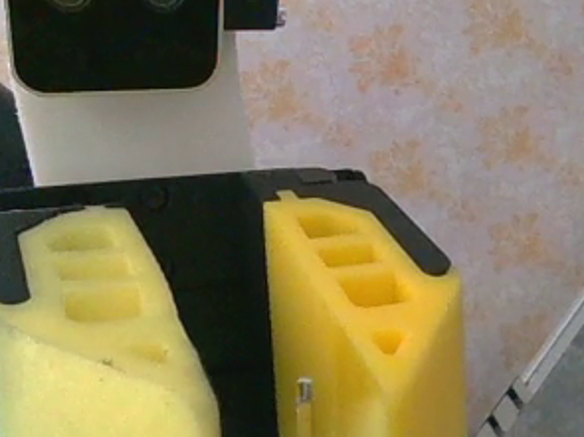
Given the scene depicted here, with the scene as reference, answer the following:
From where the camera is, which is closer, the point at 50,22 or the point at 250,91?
the point at 50,22

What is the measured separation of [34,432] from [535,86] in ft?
1.926

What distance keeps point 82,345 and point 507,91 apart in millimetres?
574

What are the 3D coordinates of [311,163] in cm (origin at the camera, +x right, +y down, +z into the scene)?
(1.6, -4.5, 63.2)

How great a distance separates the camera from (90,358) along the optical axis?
0.319 feet

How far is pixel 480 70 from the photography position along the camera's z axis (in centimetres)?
61.9

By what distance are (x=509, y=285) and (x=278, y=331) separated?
0.554 meters

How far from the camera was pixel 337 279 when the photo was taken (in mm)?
125

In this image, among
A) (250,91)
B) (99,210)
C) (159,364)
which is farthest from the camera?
(250,91)

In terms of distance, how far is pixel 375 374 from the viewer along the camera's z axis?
10.2cm

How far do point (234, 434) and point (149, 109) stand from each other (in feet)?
0.240

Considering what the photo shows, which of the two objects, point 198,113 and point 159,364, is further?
point 198,113

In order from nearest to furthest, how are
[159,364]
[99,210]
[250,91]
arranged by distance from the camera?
[159,364] < [99,210] < [250,91]

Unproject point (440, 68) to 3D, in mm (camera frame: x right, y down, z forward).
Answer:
(118, -119, 617)

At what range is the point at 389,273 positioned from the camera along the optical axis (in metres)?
0.128

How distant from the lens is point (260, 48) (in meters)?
0.606

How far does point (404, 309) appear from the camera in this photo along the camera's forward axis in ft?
0.384

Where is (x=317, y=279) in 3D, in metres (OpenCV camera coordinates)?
(0.004, 0.010, 0.125)

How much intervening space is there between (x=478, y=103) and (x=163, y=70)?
0.496 meters

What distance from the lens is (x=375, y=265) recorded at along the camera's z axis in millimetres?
130

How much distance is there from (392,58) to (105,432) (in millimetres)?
548

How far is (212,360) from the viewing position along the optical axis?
169 mm
